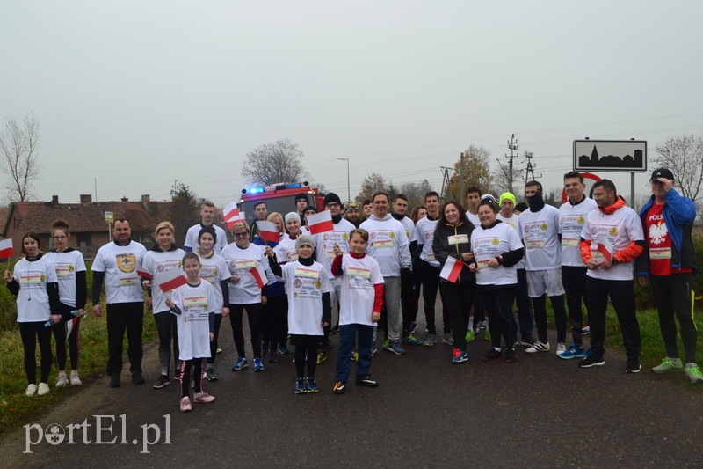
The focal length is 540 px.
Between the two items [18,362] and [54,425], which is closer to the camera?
[54,425]

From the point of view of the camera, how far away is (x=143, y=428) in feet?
16.5

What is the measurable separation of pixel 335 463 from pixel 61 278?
14.7 ft

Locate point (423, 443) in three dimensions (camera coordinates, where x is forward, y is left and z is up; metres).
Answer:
(4.32, -0.58, -1.67)

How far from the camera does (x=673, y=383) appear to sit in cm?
543

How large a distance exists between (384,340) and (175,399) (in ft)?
10.1

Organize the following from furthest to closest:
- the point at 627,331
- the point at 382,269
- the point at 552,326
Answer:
the point at 552,326 → the point at 382,269 → the point at 627,331

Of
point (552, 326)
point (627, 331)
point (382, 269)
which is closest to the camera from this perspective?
point (627, 331)

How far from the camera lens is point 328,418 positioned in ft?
16.4

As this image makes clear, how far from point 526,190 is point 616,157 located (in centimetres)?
245

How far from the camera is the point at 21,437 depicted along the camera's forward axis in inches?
199

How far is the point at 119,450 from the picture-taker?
4.56 m

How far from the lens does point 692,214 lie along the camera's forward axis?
5.57m

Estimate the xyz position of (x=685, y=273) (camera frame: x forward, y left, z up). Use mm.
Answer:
(5645, -3496, -404)

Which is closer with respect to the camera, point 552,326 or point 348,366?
point 348,366

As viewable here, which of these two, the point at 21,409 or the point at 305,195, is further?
the point at 305,195

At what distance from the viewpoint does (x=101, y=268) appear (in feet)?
21.6

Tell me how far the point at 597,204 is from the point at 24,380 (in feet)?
24.3

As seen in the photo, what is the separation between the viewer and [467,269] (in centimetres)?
689

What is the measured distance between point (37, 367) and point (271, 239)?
362 cm

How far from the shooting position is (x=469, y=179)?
52.1 m

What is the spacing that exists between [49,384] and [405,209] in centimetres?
525

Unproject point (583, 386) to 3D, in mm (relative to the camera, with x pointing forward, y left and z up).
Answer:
(5504, -2369, -1550)
